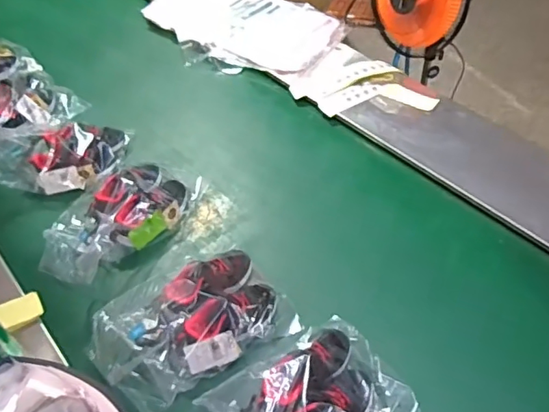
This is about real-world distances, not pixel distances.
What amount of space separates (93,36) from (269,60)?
0.74m

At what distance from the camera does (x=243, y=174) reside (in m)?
1.15

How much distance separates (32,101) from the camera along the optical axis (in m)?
1.19

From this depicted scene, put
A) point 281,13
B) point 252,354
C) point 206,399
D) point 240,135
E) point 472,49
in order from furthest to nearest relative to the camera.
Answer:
1. point 472,49
2. point 281,13
3. point 240,135
4. point 252,354
5. point 206,399

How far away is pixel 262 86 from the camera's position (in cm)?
131.1

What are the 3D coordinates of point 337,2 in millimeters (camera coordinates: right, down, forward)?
(235, -755, 1916)

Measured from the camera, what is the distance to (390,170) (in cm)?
108.9

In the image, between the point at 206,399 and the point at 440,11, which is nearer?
the point at 206,399

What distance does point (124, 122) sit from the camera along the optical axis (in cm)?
127.1

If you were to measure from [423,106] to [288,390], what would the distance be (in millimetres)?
775

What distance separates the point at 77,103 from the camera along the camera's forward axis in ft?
4.13

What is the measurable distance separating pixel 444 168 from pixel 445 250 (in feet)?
0.65

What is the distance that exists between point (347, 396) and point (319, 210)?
435 mm

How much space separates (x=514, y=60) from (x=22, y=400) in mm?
2573

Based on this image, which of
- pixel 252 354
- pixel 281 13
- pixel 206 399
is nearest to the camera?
pixel 206 399

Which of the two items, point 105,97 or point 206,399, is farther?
point 105,97

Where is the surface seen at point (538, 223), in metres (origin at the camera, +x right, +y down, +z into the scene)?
(0.504, 0.033, 0.966)

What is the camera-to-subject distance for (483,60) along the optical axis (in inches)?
101.54

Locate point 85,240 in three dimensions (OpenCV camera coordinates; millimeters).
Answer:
(-355, 66, 967)

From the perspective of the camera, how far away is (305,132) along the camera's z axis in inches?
47.13

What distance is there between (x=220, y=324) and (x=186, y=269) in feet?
0.37

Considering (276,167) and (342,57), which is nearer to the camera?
(276,167)

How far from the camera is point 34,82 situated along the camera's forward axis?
49.31 inches
